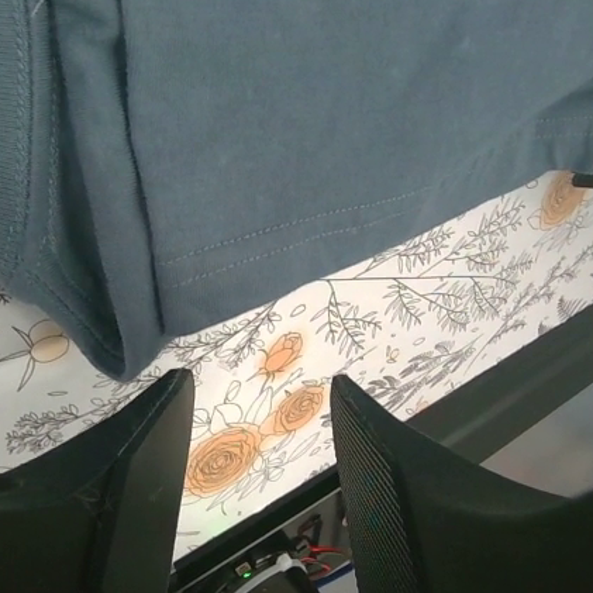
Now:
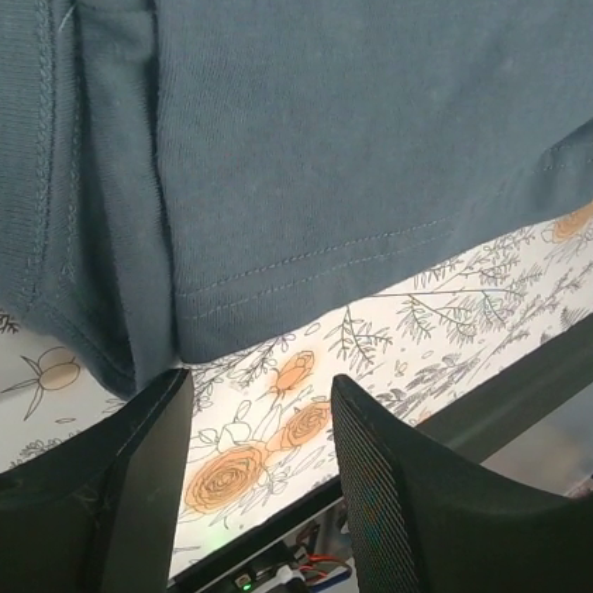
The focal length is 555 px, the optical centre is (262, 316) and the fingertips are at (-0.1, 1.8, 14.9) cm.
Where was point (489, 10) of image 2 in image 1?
out of view
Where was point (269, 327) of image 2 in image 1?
[249, 298]
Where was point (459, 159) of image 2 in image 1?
[424, 135]
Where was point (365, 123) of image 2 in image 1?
[328, 100]
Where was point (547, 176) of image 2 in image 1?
[510, 153]
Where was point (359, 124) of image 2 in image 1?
[322, 101]
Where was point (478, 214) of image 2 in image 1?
[448, 190]
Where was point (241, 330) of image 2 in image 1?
[221, 301]
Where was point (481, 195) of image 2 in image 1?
[449, 171]
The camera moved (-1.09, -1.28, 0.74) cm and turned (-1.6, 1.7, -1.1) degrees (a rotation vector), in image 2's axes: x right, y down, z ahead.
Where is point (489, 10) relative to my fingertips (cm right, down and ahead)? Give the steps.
Match in image 1: out of view, so can't triangulate
Depth ≈ 13.5 cm
Right of the camera ≈ 5.6 cm
Down from the camera ≈ -7.6 cm
From the fingertips = (right, down, depth) − fingertips = (5.6, -7.6, 13.5) − (-0.1, 1.8, 14.9) = (5.7, -9.4, -1.4) cm
Between the fingers? no
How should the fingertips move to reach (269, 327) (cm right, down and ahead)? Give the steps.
Match in image 1: (249, 298)
Lens distortion: small
Without the rotation = (249, 298) rotated by (1.6, -1.7, 1.1) degrees = (233, 282)
Disparity in y = 282 − 327 = -45 px
Pixels from centre = 282 − 316 = -34 px
Depth = (focal length × move down − pixels from centre × move ahead) / disparity = (555 × (-1.28) − (-34) × 0.74) / (-45) = (-710.4 − (-25.16)) / (-45) = -685.24 / (-45) = 15.2 cm
Right of the camera = (x − centre x) × depth / focal length = (269 − 262) × 15.2 / 555 = 0.2 cm
Down from the camera = (y − centre y) × depth / focal length = (327 − 316) × 15.2 / 555 = 0.3 cm
From the fingertips = (right, down, depth) − fingertips = (0.2, 0.3, 15.2) − (-0.1, 1.8, 14.9) = (0.3, -1.5, 0.3) cm
Between the fingers? maybe
